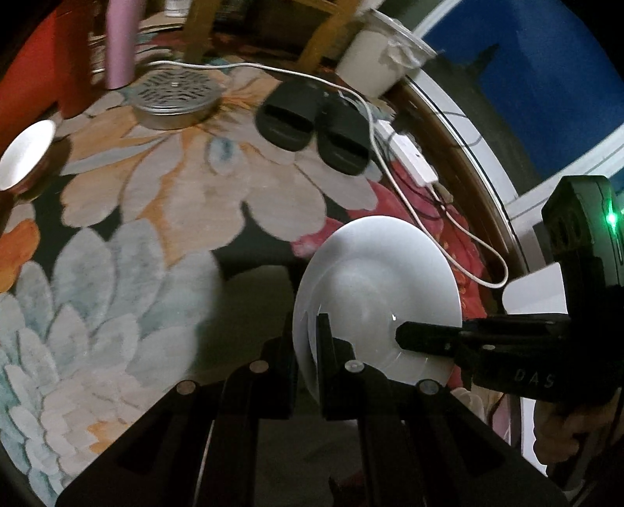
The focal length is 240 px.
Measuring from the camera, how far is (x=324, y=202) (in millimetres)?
319

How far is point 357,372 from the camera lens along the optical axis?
2.94 inches

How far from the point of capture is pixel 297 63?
43.6 cm

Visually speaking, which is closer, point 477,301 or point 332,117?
point 332,117

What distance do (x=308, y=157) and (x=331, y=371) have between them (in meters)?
0.326

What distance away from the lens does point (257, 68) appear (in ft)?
1.289

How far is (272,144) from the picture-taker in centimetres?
31.7

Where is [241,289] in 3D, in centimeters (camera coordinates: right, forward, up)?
(-6.8, 22.7, -2.9)

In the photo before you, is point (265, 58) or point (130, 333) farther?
point (265, 58)

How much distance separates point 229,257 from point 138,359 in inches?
5.36

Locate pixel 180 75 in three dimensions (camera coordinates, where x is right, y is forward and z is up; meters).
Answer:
(-0.203, 0.247, 0.287)

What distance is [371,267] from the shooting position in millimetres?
146

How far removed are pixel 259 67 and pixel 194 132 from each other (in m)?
0.286

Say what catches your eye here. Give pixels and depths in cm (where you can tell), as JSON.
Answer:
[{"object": "plain white plate", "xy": [374, 273], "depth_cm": 14.8}, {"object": "perforated metal lid", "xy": [174, 98], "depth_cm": 22.6}, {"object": "pink bottle", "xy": [121, 43]}, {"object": "white cable", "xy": [417, 218]}]

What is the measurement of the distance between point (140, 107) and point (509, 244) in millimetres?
791

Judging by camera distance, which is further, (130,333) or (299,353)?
(130,333)

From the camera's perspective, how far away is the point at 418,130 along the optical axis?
58.6 cm

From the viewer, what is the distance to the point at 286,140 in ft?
1.017
